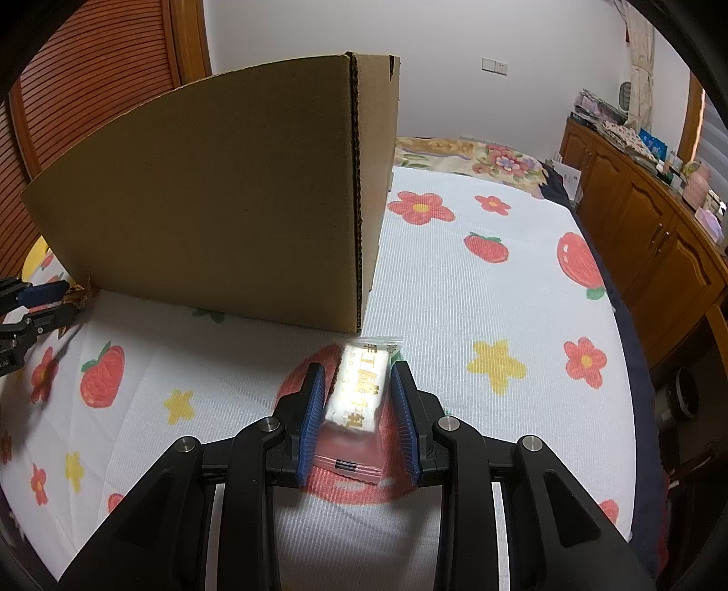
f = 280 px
- the surface at (x=408, y=146)–the surface at (x=391, y=363) distance: 1077 mm.
- camera depth of the surface at (x=408, y=146): 974 mm.
- camera-to-surface at (x=456, y=109) distance: 1443 mm.
